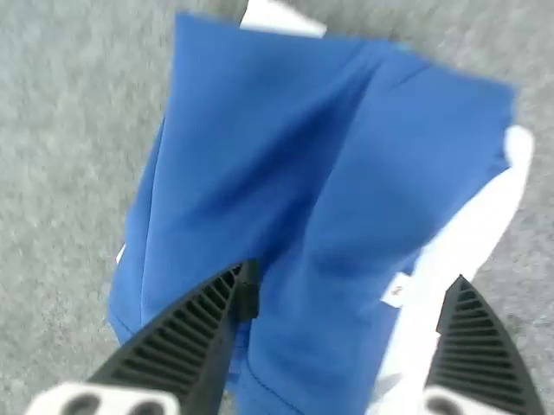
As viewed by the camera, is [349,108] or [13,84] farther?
[13,84]

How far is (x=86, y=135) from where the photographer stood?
266 mm

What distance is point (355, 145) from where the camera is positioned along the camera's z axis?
0.17m

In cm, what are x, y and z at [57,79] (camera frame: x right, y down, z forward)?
(-15.8, -9.0, 27.3)

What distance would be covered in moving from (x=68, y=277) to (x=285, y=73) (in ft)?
0.64

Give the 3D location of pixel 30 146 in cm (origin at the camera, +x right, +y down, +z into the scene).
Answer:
(-17.6, -4.2, 27.1)

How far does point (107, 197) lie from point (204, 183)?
121 mm

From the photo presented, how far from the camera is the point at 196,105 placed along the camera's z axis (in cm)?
16.9

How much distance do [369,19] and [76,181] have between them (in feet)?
0.72

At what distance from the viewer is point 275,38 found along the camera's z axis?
17.5cm

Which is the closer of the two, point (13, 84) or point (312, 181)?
point (312, 181)

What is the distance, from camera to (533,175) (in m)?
0.23

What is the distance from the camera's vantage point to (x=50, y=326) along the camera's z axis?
0.837 feet

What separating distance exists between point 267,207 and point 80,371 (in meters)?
0.17

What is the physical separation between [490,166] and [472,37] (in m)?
0.12

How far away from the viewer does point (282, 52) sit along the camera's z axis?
0.17 metres

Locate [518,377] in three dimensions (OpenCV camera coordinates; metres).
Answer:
(0.050, 0.036, 0.083)

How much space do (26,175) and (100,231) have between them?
0.07 m

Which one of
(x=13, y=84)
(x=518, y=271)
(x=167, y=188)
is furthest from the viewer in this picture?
(x=13, y=84)

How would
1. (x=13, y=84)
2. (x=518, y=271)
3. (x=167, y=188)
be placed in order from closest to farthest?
1. (x=167, y=188)
2. (x=518, y=271)
3. (x=13, y=84)

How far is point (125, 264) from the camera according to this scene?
0.18 meters

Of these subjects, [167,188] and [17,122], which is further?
[17,122]

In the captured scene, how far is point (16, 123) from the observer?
0.27 m
